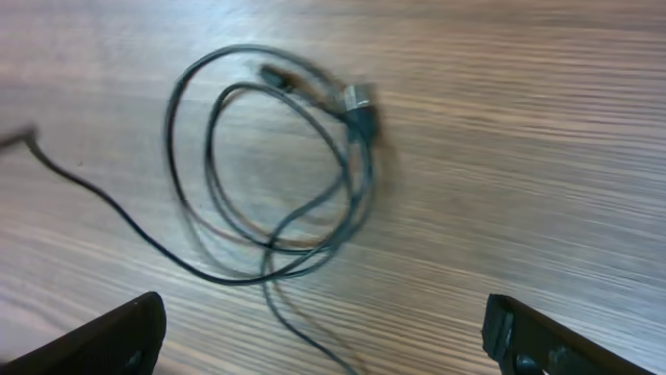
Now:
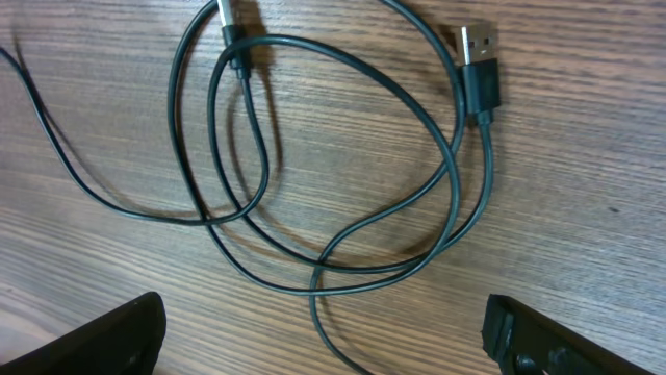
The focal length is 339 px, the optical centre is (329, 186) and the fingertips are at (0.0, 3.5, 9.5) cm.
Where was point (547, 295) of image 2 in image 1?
[425, 265]
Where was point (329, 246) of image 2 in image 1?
[274, 233]
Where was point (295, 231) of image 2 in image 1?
[250, 223]
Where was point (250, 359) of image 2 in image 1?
[219, 337]
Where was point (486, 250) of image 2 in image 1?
[380, 232]
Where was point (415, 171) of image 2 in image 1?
[326, 175]
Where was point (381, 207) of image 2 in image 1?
[306, 202]
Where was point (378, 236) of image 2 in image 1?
[307, 224]
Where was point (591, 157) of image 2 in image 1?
[434, 164]
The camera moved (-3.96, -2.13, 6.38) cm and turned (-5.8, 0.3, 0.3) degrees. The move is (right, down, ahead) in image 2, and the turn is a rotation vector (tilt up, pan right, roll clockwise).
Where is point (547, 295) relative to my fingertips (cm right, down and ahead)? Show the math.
Same point in image 1: (425, 265)
Lens distortion: small
Corrected for the turn = (425, 265) rotated by (5.8, -0.3, -0.3) degrees = (422, 229)
Disparity in x = 422 - 547 = -125 px
Pixels from centre = 422 - 329 = 93 px
Depth = (focal length · move right - pixels from centre · move ahead) / disparity = (339 · (-3.96) - 93 · 6.38) / (-125) = (-1342.44 - 593.34) / (-125) = -1935.78 / (-125) = 15.5 cm
Right of the camera ≈ 10.2 cm
Down from the camera ≈ 5.0 cm
From the fingertips = (right, down, depth) - fingertips = (10.2, 5.0, 15.5) - (0.0, 3.5, 9.5) = (10.2, 1.5, 6.0) cm
Is that point where the fingertips would close? no
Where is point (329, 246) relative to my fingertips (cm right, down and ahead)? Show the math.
Same point in image 1: (274, 233)
Lens distortion: small
Corrected for the turn = (274, 233) rotated by (5.8, -0.3, -0.3) degrees = (273, 199)
Disparity in x = 273 - 329 = -56 px
Pixels from centre = 273 - 329 = -56 px
Depth = (focal length · move right - pixels from centre · move ahead) / disparity = (339 · (-3.96) - (-56) · 6.38) / (-56) = (-1342.44 - (-357.28)) / (-56) = -985.16 / (-56) = 17.6 cm
Right of the camera = (x - centre x) · depth / focal length = (329 - 329) · 17.6 / 339 = 0.0 cm
Down from the camera = (y - centre y) · depth / focal length = (246 - 186) · 17.6 / 339 = 3.1 cm
From the fingertips = (right, down, depth) - fingertips = (0.0, 3.1, 17.6) - (0.0, 3.5, 9.5) = (0.0, -0.4, 8.1) cm
Is that point where the fingertips would close? no
